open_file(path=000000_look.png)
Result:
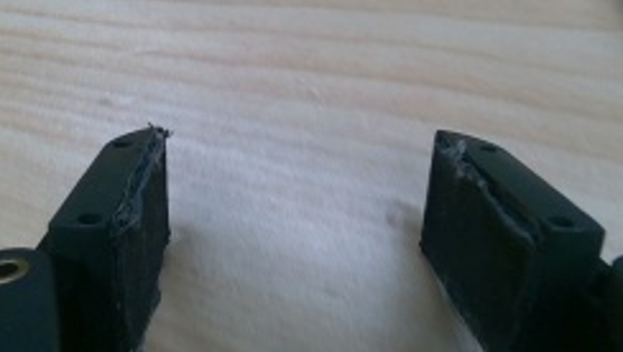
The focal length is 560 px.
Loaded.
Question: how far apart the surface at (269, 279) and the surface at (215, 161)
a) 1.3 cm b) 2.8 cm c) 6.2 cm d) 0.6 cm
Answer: b)

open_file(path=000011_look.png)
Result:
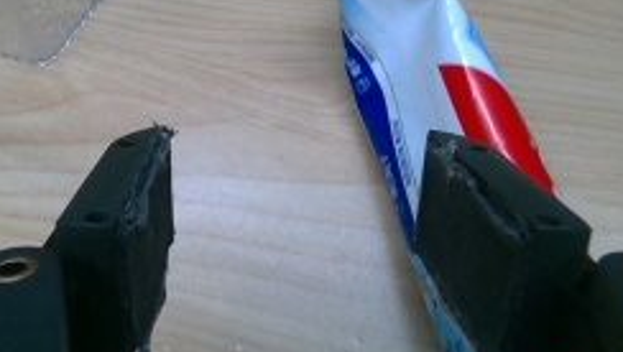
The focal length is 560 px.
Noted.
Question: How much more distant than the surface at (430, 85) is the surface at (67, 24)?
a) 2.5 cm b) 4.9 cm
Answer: b)

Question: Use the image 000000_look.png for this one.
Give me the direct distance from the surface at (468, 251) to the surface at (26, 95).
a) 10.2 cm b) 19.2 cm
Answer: a)

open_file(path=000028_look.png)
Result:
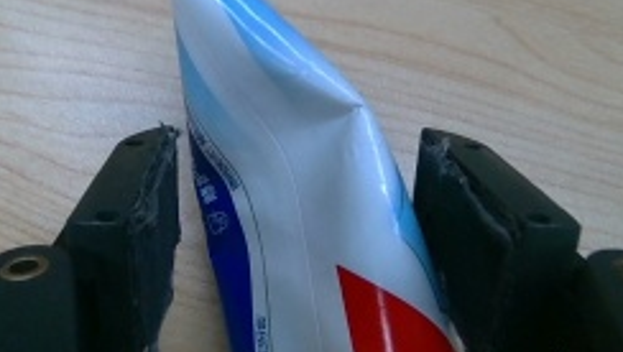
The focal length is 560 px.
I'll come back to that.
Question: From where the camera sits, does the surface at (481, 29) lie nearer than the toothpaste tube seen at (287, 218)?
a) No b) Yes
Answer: a)

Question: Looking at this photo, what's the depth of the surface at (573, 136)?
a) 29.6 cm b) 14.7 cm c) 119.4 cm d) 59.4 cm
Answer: b)

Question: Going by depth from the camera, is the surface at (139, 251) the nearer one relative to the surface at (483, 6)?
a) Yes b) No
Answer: a)

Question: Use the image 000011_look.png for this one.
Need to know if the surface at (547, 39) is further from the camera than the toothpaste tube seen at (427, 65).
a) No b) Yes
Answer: b)

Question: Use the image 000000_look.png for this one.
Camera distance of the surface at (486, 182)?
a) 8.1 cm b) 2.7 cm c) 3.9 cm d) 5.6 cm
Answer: a)

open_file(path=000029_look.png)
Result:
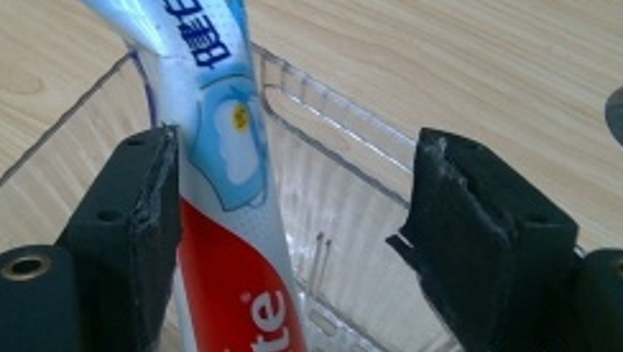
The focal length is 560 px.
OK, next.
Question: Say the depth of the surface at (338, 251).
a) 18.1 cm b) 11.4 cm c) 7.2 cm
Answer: a)

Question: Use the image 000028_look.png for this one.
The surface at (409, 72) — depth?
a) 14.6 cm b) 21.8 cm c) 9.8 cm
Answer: a)

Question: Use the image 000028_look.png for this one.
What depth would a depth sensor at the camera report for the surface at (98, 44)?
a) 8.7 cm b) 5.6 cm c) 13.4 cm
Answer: c)

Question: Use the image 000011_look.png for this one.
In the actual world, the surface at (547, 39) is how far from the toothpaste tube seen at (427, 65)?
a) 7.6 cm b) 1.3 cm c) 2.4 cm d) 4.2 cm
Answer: a)

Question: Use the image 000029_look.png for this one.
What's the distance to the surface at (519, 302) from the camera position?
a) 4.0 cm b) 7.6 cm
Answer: b)

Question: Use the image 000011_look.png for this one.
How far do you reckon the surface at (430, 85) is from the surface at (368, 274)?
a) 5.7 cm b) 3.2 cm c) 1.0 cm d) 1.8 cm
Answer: a)

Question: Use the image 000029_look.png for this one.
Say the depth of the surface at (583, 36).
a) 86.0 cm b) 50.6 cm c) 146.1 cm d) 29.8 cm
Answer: d)

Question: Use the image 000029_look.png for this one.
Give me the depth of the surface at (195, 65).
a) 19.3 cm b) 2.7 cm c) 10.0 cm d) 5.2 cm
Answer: c)

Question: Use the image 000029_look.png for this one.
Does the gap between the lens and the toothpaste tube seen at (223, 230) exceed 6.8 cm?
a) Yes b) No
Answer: a)

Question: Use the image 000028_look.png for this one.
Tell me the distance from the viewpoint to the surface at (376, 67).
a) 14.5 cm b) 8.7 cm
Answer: a)

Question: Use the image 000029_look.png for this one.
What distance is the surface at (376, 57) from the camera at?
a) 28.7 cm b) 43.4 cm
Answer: a)

